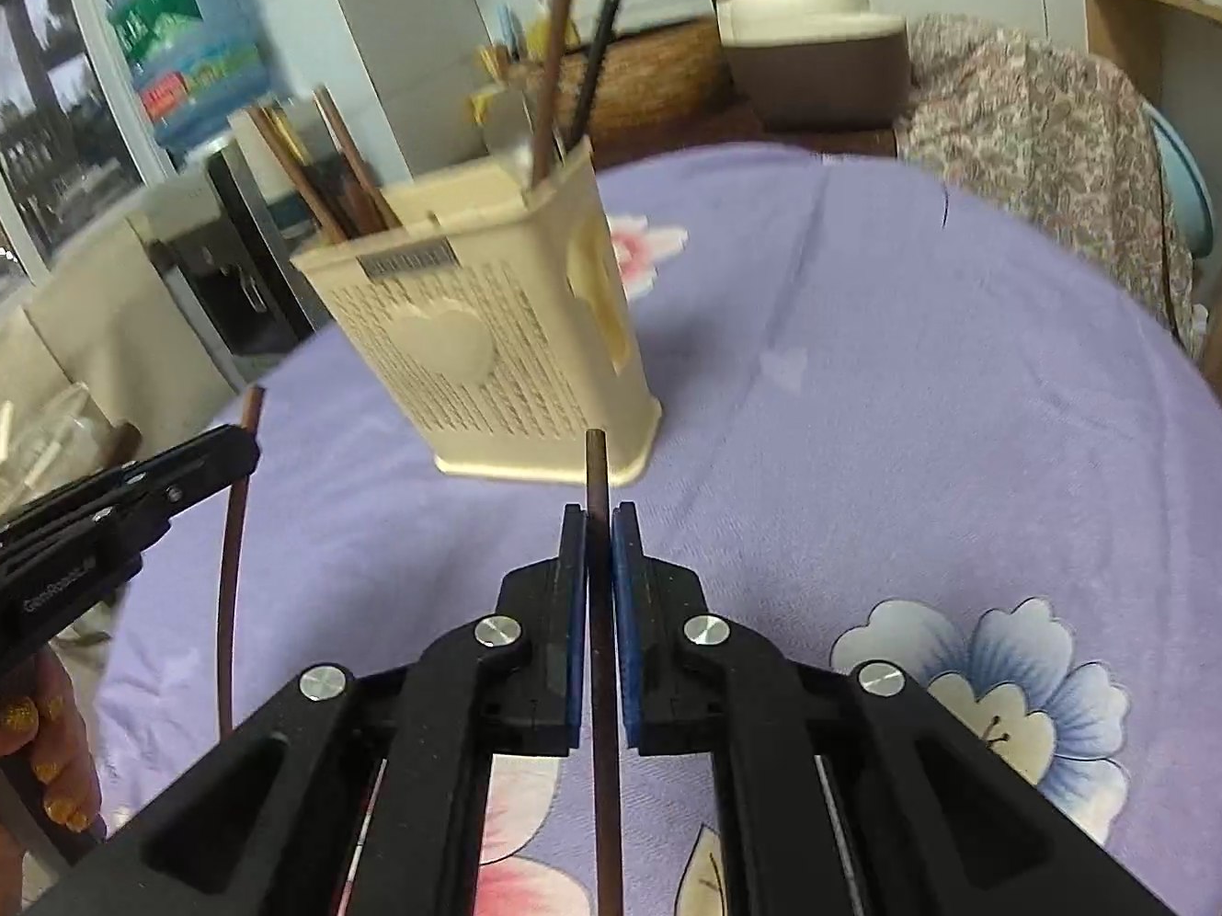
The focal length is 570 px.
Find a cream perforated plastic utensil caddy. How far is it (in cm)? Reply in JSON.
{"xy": [491, 317], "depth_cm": 22.7}
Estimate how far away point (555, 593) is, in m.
0.089
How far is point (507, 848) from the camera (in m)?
0.153
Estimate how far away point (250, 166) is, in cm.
75.4
